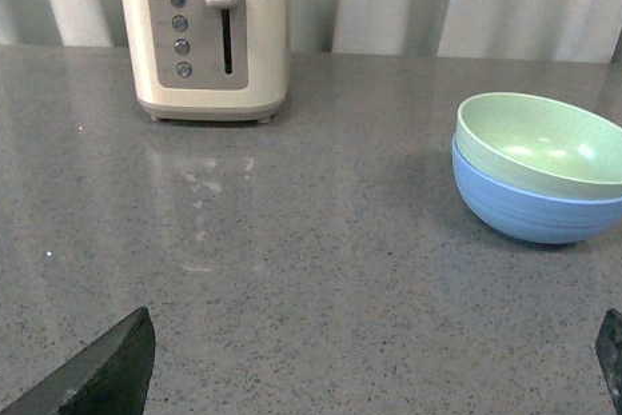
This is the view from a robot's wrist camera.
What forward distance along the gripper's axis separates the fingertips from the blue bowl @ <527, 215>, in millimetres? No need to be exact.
roughly 225 mm

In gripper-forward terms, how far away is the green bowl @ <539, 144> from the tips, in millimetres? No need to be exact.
roughly 335 mm

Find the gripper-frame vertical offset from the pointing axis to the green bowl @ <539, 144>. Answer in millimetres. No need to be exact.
100 mm down

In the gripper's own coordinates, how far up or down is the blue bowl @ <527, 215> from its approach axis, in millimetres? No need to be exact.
105 mm down

